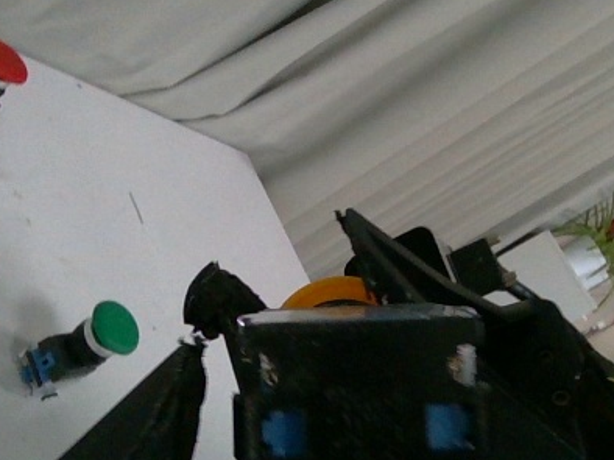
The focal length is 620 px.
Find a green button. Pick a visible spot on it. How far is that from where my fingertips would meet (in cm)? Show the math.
Where the fingertips would meet: at (380, 347), depth ≈ 10.2 cm
Green button: at (116, 331), depth ≈ 40.1 cm
Forward = object depth − fingertip depth = 40.1 − 10.2 = 29.9 cm
Right of the fingertips ≈ -14.5 cm
Down from the fingertips ≈ 5.3 cm
Distance = √(forward² + right² + down²) = √(29.9² + (-14.5)² + 5.3²) = 33.7 cm
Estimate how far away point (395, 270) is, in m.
0.172
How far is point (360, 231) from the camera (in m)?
0.182
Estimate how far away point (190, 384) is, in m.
0.090
